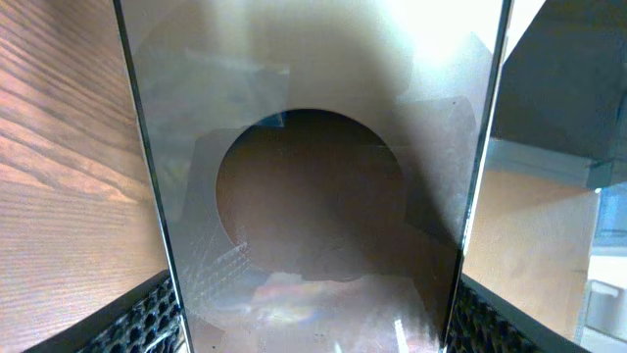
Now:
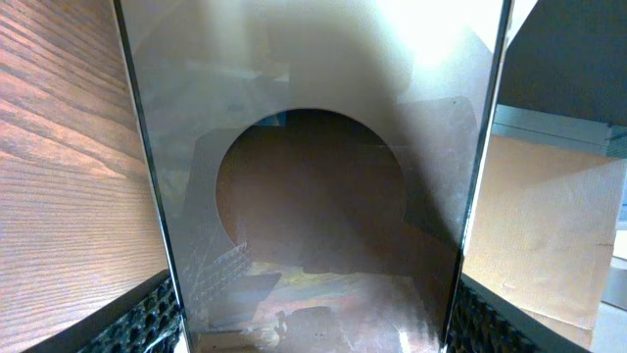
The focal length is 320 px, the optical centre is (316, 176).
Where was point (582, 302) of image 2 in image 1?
[559, 327]
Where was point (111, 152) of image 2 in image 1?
[127, 180]
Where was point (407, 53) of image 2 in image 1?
moved
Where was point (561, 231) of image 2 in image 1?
[540, 258]
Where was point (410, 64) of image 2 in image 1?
moved
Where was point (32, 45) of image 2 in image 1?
[73, 92]
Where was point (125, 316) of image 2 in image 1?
on the gripper
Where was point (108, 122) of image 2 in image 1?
[127, 153]
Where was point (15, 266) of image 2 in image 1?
[38, 284]
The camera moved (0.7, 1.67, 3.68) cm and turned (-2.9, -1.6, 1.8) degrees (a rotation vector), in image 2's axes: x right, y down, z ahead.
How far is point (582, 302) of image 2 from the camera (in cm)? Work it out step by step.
Same point in image 1: (559, 327)
Lens distortion: small
Corrected for the turn = (559, 327) rotated by (2.9, 1.6, -1.8) degrees = (572, 303)
Parallax in x = 572 - 582 = -10 px
Pixels from centre = 572 - 316 = 256 px
Depth = (focal length * move right - pixels from centre * move ahead) / parallax = (320 * 0.7 - 256 * 3.68) / (-10) = (224 - 942.08) / (-10) = -718.08 / (-10) = 71.8 cm
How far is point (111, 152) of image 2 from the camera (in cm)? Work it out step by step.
Same point in image 1: (127, 180)
Lens distortion: small
Corrected for the turn = (127, 180) rotated by (2.9, 1.6, -1.8) degrees = (139, 170)
Parallax in x = 139 - 111 = 28 px
Pixels from centre = 139 - 316 = -177 px
Depth = (focal length * move right - pixels from centre * move ahead) / parallax = (320 * 0.7 - (-177) * 3.68) / 28 = (224 - (-651.36)) / 28 = 875.36 / 28 = 31.3 cm
